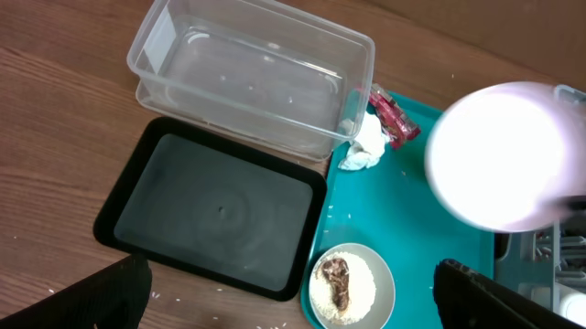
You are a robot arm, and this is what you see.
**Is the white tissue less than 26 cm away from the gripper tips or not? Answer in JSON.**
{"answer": false}

